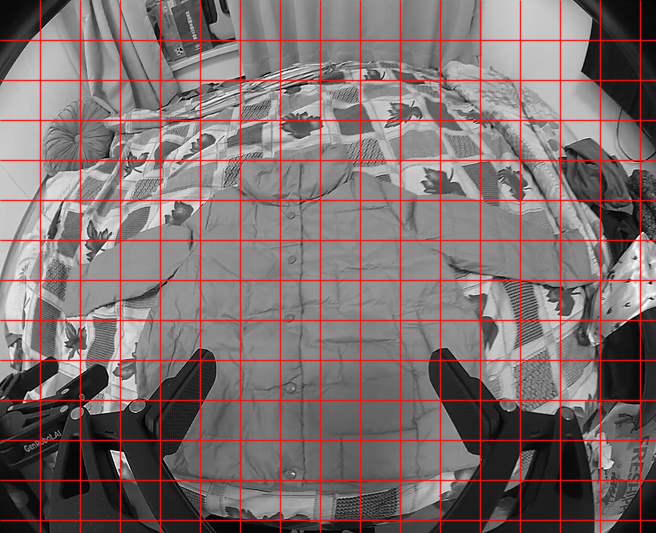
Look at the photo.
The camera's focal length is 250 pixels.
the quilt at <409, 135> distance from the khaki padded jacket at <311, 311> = 51.4 cm.
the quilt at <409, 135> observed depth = 54.8 cm.
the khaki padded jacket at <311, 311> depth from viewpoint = 38.6 cm.
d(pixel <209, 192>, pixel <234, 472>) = 58.5 cm.
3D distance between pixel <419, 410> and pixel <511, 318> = 22.5 cm.
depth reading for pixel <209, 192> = 54.9 cm.
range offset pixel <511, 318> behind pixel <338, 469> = 7.5 cm.
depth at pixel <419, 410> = 29.7 cm.
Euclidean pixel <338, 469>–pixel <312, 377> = 13.6 cm.
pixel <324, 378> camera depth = 33.3 cm.
